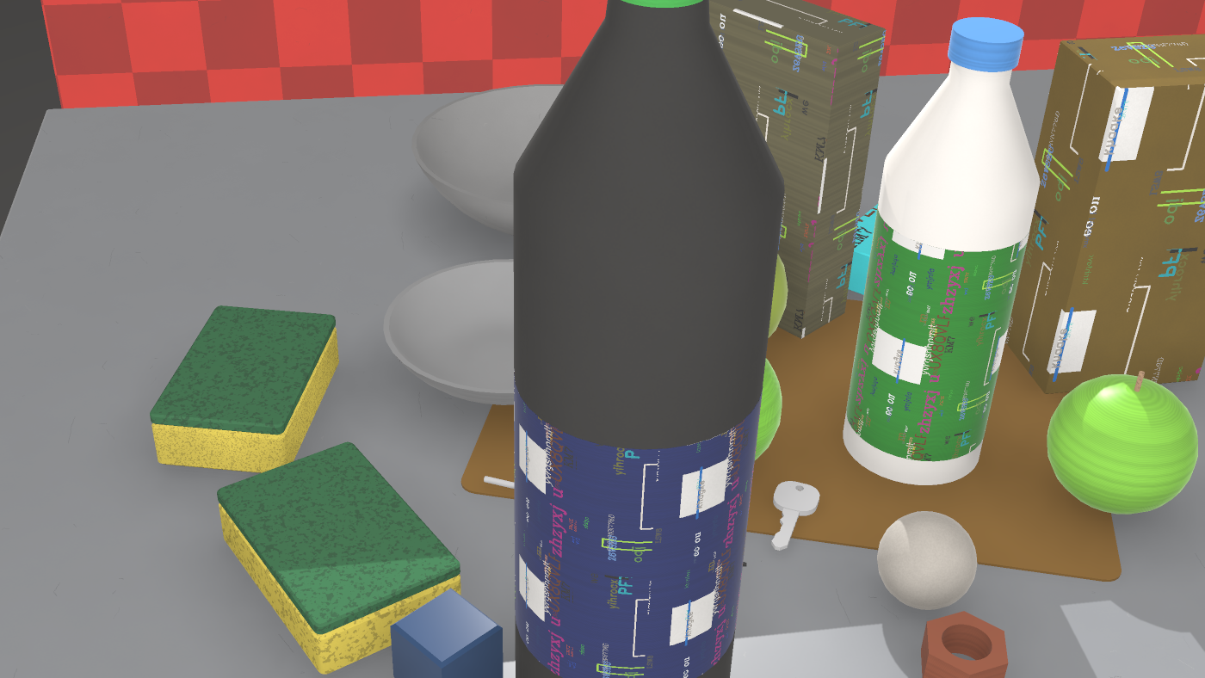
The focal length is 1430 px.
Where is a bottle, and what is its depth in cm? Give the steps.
Pixel: (944, 268)
Endpoints: (895, 480), (995, 19)
Span in the image = sqrt((995 - 895)^2 + (480 - 19)^2) = 472 px
Physical span: about 22.6 cm
Depth = focal length * physical span / span in the image = 1430 * 22.6 / 472 = 68.5 cm
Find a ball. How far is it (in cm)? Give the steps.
Pixel: (927, 560)
Endpoints: (877, 560), (976, 560)
Span in the image = 976 - 877 = 99 px
Physical span: about 4.2 cm
Depth = focal length * physical span / span in the image = 1430 * 4.2 / 99 = 60.7 cm
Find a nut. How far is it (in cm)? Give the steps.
Pixel: (966, 642)
Endpoints: (922, 644), (1005, 644)
Span in the image = 1005 - 922 = 83 px
Physical span: about 3.5 cm
Depth = focal length * physical span / span in the image = 1430 * 3.5 / 83 = 60.3 cm
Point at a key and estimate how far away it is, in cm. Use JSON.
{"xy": [793, 507], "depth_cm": 68.1}
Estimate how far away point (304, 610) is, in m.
0.58
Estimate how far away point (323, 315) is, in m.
0.76
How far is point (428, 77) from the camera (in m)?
1.18
